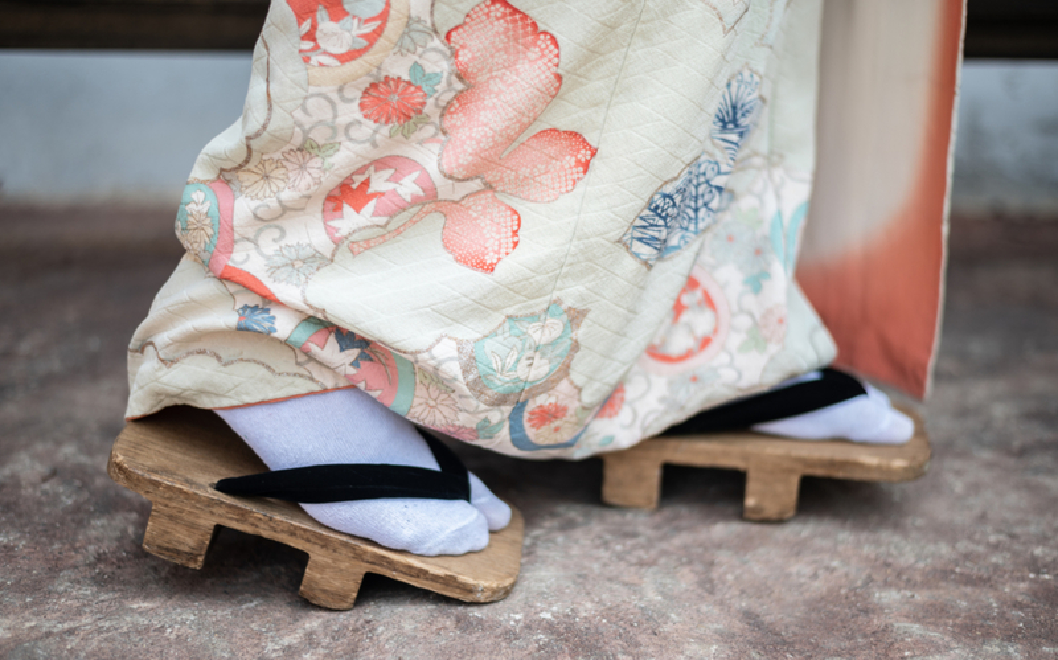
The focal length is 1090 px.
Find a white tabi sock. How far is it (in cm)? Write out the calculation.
Location: (366, 443)
Edges: (216, 412), (486, 538)
Span in the image = √((486 - 216)² + (538 - 412)²) = 298 px
Real span ≈ 16.3 cm
Distance = focal length · real span / span in the image = 1090 · 16.3 / 298 = 59.6 cm
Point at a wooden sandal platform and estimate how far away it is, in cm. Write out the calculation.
Location: (333, 557)
Edges: (111, 458), (508, 593)
Span in the image = √((508 - 111)² + (593 - 458)²) = 419 px
Real span ≈ 22.2 cm
Distance = focal length · real span / span in the image = 1090 · 22.2 / 419 = 57.8 cm
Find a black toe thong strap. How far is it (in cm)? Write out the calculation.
Location: (359, 480)
Edges: (216, 488), (467, 475)
Span in the image = √((467 - 216)² + (488 - 475)²) = 251 px
Real span ≈ 13.4 cm
Distance = focal length · real span / span in the image = 1090 · 13.4 / 251 = 58.2 cm
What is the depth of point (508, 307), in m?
0.58
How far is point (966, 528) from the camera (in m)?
0.69
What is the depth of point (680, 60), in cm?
57.2
